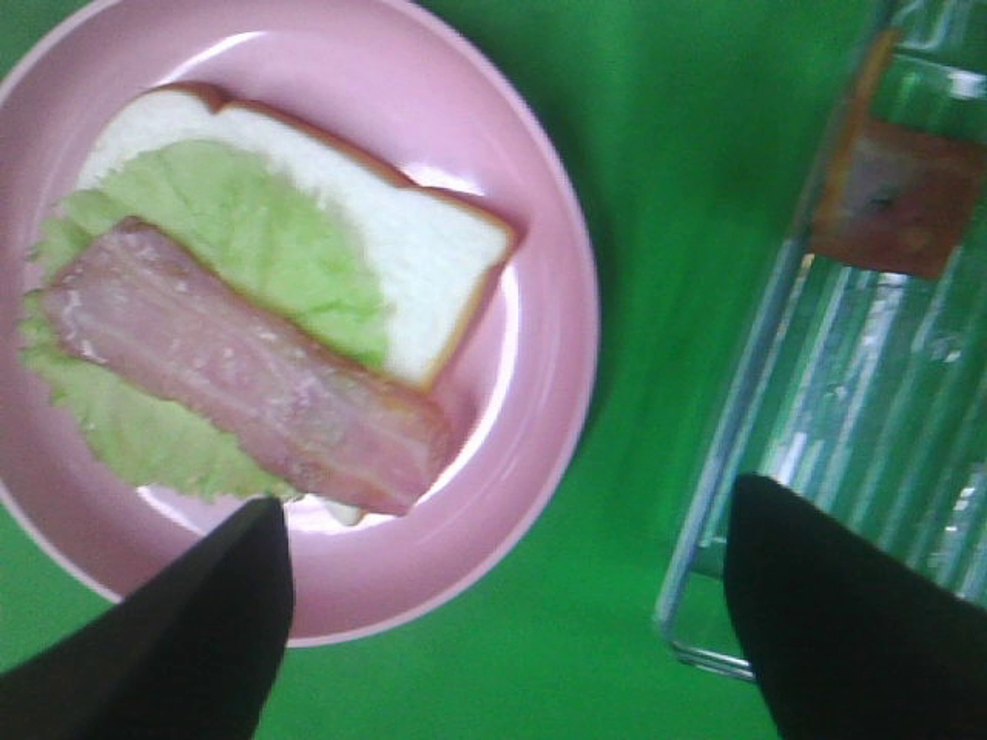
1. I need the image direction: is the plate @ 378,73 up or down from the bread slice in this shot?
Up
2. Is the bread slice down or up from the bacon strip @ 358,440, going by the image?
Up
